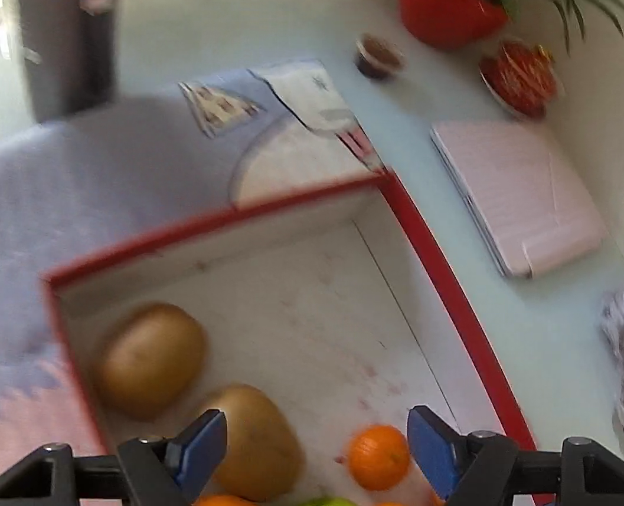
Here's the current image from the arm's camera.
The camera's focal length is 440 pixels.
please estimate depth for pixel (193, 466)
(in mm) -> 102 mm
Please compare pixel (264, 101) and pixel (3, 387) and say which is nearer to the camera. -> Pixel (3, 387)
How far is pixel (3, 387) from pixel (264, 101)? (in mm) -> 283 mm
Guess how far pixel (596, 229) is from the lens. (in mm) -> 493 mm
Between pixel (35, 479) and pixel (596, 229), what's the distance? (in mm) -> 610 mm
